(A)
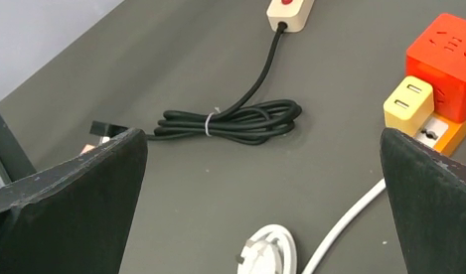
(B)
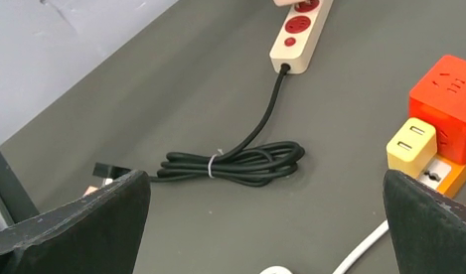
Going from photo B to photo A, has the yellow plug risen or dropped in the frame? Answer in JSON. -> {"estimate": "risen"}
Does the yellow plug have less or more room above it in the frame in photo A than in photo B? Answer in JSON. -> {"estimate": "less"}
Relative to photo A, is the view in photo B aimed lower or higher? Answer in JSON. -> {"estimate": "higher"}
